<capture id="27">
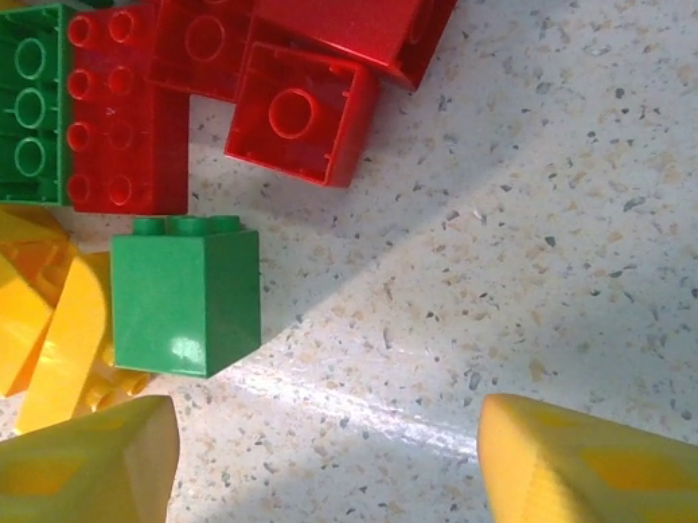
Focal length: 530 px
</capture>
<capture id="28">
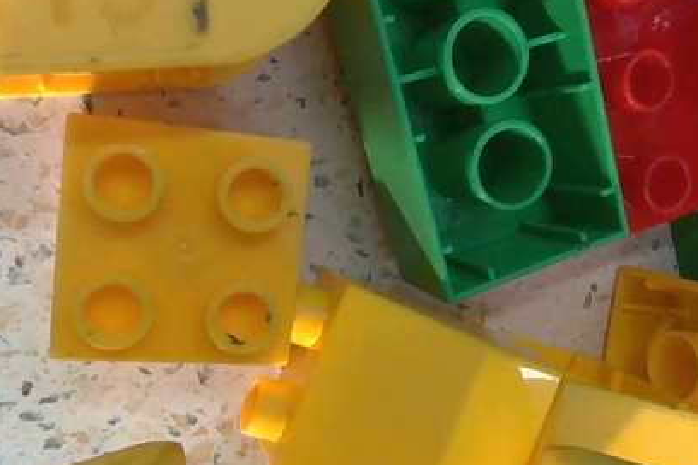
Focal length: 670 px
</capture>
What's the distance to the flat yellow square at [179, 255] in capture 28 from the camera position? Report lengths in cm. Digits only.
8.6

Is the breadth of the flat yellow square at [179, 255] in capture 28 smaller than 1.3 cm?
no

